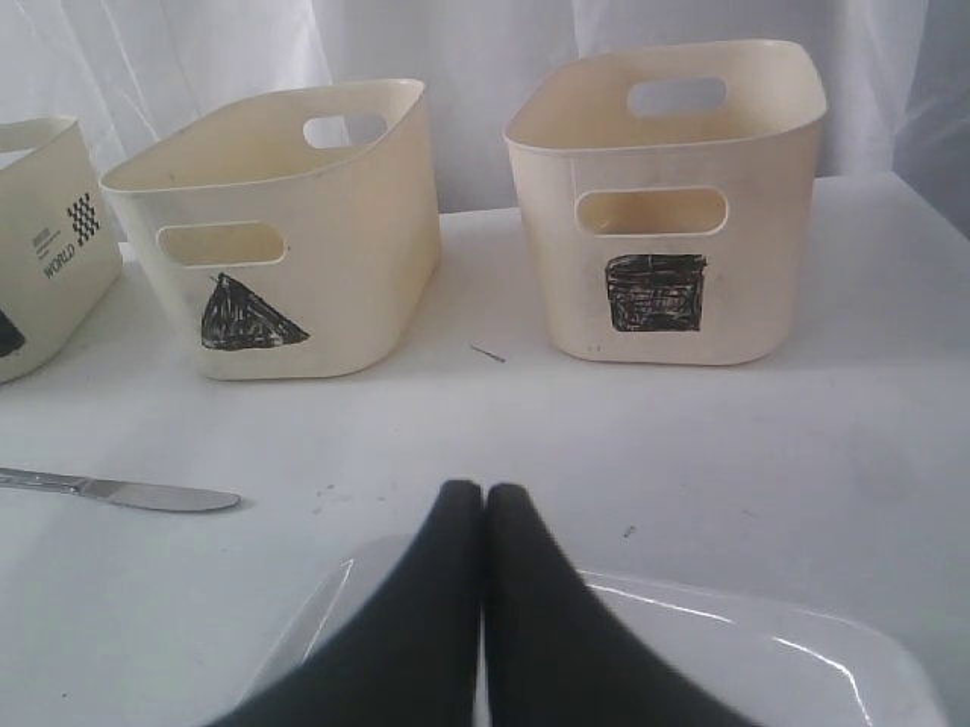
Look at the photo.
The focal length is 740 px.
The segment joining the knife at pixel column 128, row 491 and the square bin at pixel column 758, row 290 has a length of 16.4 in.
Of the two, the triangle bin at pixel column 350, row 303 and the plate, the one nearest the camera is the plate.
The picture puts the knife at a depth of 19.1 in.
